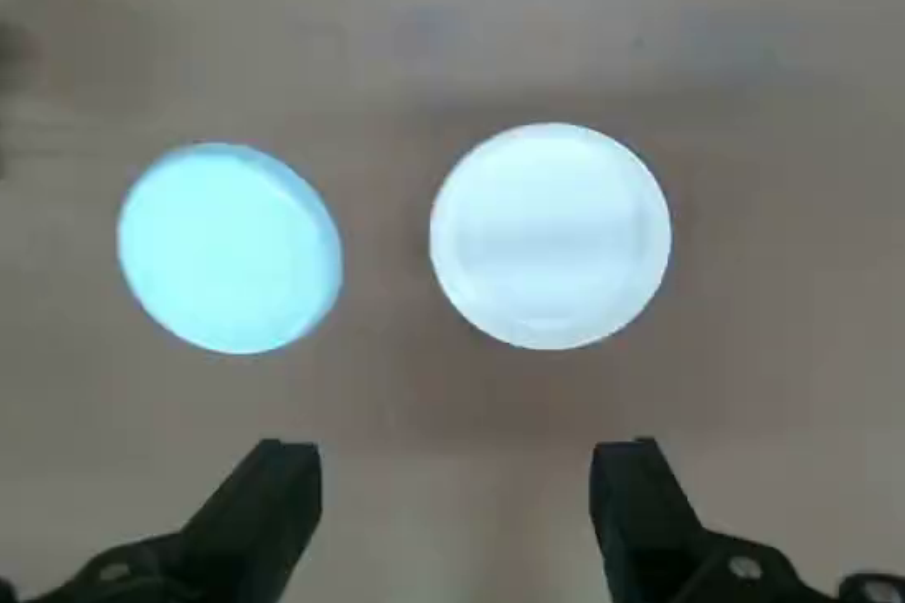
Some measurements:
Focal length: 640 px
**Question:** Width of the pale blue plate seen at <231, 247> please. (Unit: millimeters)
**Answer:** 178mm

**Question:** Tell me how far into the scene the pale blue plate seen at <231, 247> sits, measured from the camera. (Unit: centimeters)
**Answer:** 49.3cm

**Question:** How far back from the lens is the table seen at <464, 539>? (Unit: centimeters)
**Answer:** 62.1cm

